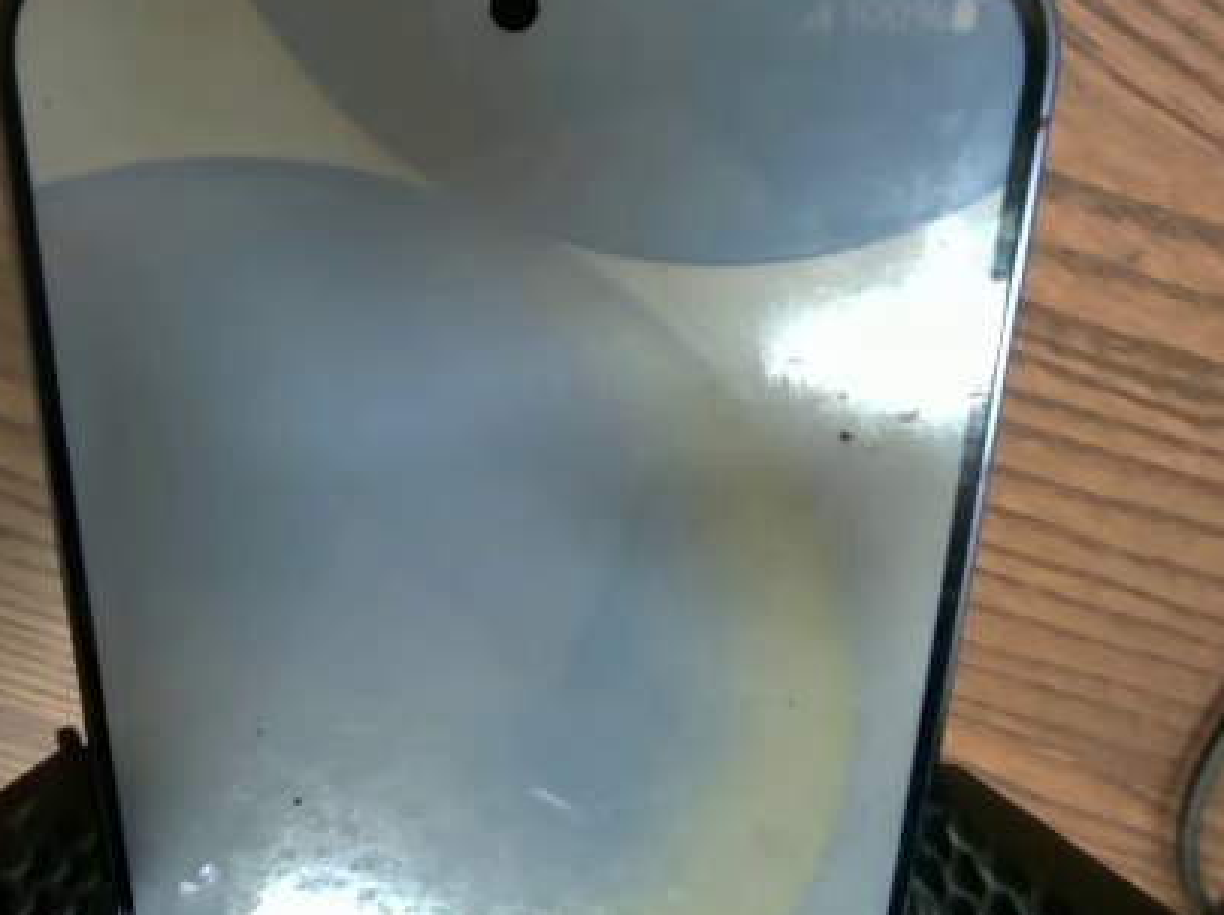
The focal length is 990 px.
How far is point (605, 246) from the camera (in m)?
0.07
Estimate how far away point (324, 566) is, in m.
0.08
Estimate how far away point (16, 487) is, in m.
0.17
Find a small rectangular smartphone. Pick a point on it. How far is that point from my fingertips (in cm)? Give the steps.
Where the fingertips would meet: pixel (515, 807), depth: about 9.5 cm
Small rectangular smartphone: pixel (527, 215), depth: about 7.1 cm
Forward = object depth - fingertip depth = 7.1 - 9.5 = -2.4 cm
Right of the fingertips: about 0.1 cm
Down from the fingertips: about -5.1 cm
Straight-line distance = sqrt(forward^2 + right^2 + down^2) = sqrt((-2.4)^2 + 0.1^2 + (-5.1)^2) = 5.6 cm
